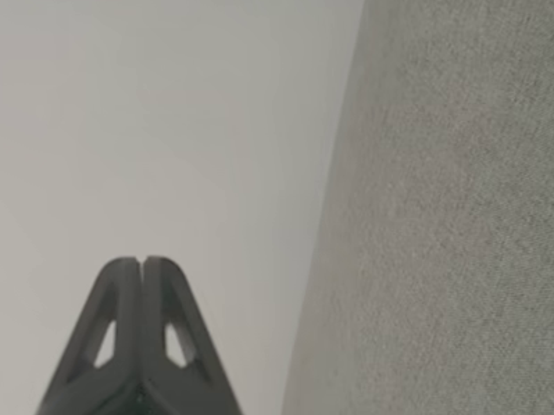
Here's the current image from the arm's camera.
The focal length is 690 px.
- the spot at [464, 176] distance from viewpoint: 27 cm
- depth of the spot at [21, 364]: 75 cm
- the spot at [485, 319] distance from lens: 26 cm
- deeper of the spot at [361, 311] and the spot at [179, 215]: The spot at [179, 215]
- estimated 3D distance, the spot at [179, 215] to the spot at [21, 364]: 26 cm
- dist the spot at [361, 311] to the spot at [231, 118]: 31 cm
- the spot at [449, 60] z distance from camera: 28 cm
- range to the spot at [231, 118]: 64 cm
